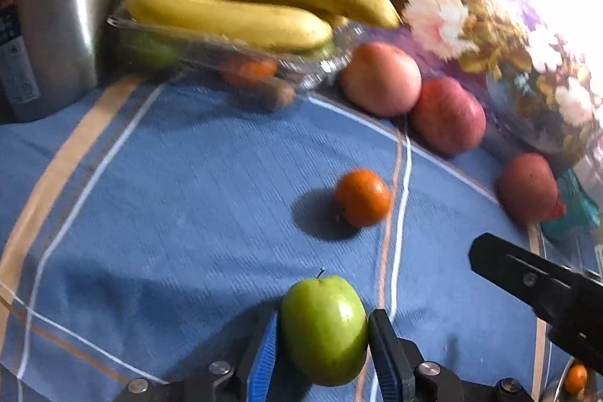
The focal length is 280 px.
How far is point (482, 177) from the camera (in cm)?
26.6
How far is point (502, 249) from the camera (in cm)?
9.9
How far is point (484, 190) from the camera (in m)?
0.26
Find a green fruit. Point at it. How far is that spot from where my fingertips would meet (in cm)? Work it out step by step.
Where the fingertips would meet: pixel (319, 314), depth: about 13.1 cm
Green fruit: pixel (324, 334), depth: about 10.6 cm
Forward = object depth - fingertip depth = 10.6 - 13.1 = -2.5 cm
Right of the fingertips: about 0.2 cm
Down from the fingertips: about 0.2 cm
Straight-line distance = sqrt(forward^2 + right^2 + down^2) = sqrt((-2.5)^2 + 0.2^2 + 0.2^2) = 2.5 cm
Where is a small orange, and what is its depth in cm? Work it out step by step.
Position in the image: (362, 195)
Edge pixels: (352, 170), (374, 224)
Size in the image = sqrt((374 - 352)^2 + (224 - 170)^2) = 58 px
True size: about 3.4 cm
Distance from the camera = focal length * true size / size in the image = 280 * 3.4 / 58 = 16.4 cm
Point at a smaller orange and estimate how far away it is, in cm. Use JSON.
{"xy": [241, 72], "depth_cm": 16.4}
